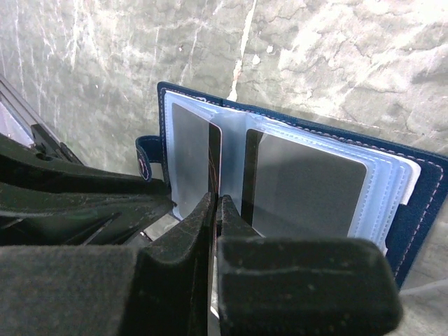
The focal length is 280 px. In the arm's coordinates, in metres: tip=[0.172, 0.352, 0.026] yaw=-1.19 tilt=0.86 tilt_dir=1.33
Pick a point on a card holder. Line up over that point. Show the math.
Card holder: at (420, 189)
Going straight down, the gripper lands at: (228, 194)
Gap right in the image ~ 0.082 m
Gap up in the image ~ 0.031 m
Image right, in the arm's axes = (cos(yaw), sin(yaw)) = (cos(-1.19), sin(-1.19)) = (0.372, -0.928)
Image up, in the arm's axes = (-sin(yaw), cos(yaw)) = (0.928, 0.372)
Move = gap right * image right + gap up * image up = 0.082 * (0.372, -0.928) + 0.031 * (0.928, 0.372) = (0.059, -0.065) m
New position = tip + move = (0.172, 0.352) + (0.059, -0.065) = (0.231, 0.287) m
Distance to move = sqrt(0.059**2 + (-0.065)**2) = 0.088 m
Lined up to begin with (within 0.02 m)? 0.088 >= 0.02, so no
